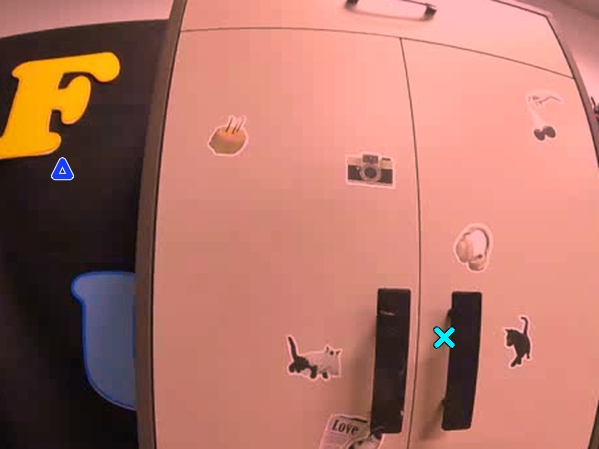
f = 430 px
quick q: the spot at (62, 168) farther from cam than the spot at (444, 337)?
Yes.
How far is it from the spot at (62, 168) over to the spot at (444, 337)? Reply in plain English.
Just about 79.7 centimeters.
